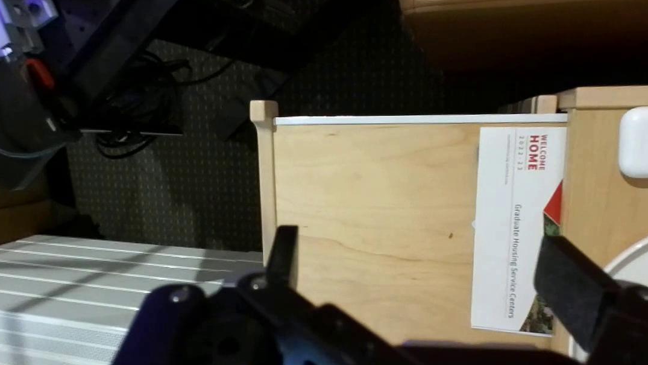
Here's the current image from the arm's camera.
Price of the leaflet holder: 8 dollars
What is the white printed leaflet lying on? A light wooden surface
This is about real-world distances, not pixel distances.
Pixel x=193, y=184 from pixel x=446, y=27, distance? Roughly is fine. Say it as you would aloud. One hundred three centimetres.
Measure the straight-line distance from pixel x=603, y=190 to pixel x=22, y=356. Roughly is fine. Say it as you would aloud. Ninety-eight centimetres.
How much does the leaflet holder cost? The leaflet holder costs 8 dollars.
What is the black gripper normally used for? Grasping and holding objects
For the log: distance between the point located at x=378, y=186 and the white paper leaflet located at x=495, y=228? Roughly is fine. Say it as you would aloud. Thirteen centimetres.
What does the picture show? A black gripper is above a light wooden surface with a printed housing leaflet on it, beside a ridged white surface and a dark floor with black cables.
